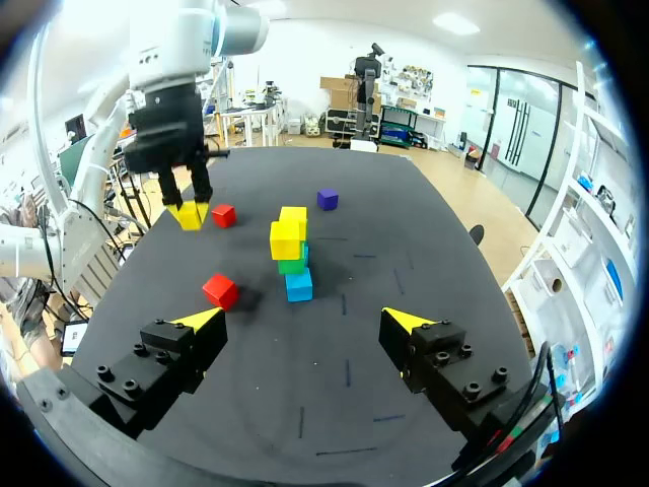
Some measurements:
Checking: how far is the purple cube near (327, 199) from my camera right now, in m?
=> 0.400 m
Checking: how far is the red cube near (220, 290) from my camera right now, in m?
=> 0.228 m
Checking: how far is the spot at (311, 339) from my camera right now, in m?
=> 0.220 m
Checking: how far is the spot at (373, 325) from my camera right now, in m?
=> 0.233 m
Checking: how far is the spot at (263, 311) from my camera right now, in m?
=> 0.243 m
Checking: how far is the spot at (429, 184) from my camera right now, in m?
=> 0.547 m
